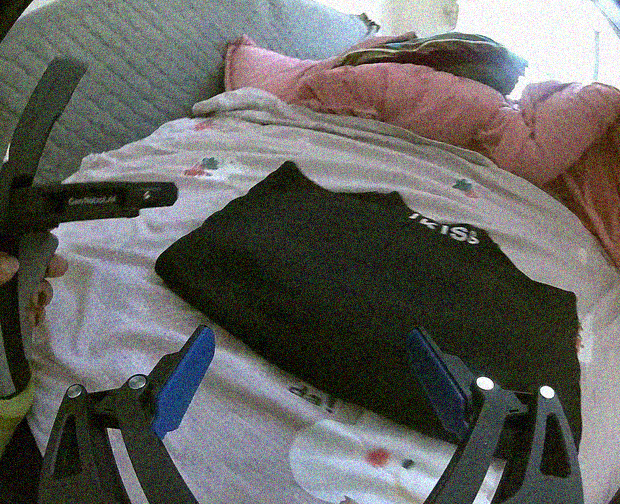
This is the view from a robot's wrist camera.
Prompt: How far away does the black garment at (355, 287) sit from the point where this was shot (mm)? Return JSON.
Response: {"estimate_mm": 190}

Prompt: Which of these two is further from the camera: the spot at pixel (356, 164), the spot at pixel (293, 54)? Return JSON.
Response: {"estimate": "spot at pixel (293, 54)"}

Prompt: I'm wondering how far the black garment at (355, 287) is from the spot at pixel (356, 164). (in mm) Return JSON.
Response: {"estimate_mm": 253}

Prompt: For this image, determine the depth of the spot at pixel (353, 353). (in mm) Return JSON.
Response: {"estimate_mm": 144}

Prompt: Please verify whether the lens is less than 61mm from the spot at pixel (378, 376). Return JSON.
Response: {"estimate": false}

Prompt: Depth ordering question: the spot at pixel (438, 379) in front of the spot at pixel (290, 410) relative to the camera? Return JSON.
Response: {"estimate": true}

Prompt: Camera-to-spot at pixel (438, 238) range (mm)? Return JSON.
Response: {"estimate_mm": 258}

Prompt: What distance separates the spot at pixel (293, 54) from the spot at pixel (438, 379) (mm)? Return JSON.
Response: {"estimate_mm": 1187}

